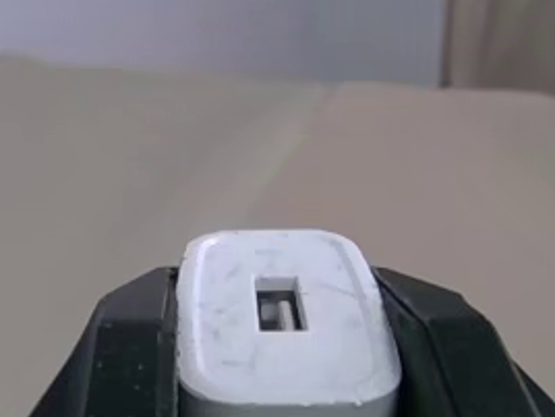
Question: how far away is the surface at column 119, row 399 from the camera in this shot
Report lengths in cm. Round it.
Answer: 7 cm

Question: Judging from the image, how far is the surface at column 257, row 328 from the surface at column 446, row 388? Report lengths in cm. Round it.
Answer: 2 cm

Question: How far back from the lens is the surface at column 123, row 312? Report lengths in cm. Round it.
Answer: 8 cm

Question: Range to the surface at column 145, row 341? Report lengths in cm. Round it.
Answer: 8 cm

